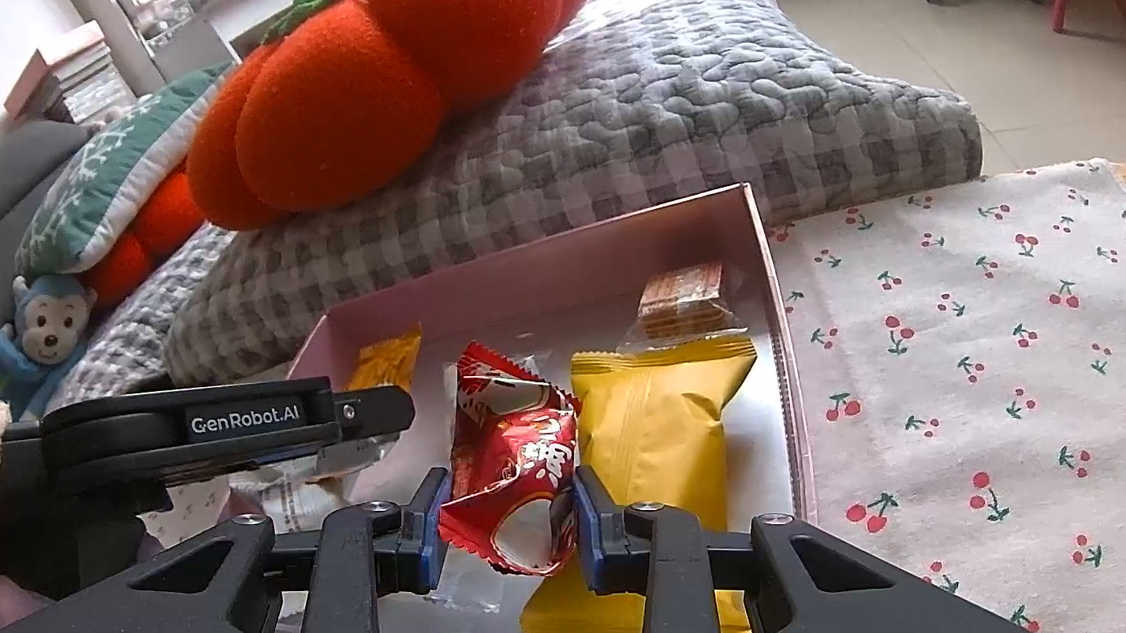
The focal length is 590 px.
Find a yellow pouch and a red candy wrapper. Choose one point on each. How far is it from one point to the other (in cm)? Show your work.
Yellow pouch: pixel (653, 436), depth ≈ 17.7 cm
Red candy wrapper: pixel (512, 457), depth ≈ 13.4 cm
Difference across the image ≈ 4.4 cm
Depth difference = 17.7 - 13.4 = 4.3 cm
Straight-line distance = sqrt(difference across the image^2 + depth difference^2) = sqrt(4.4^2 + 4.3^2) = 6.2 cm
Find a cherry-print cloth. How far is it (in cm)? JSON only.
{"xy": [968, 325], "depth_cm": 18.3}
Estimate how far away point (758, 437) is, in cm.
20.3
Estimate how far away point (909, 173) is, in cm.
24.9
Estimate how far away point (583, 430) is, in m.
0.20
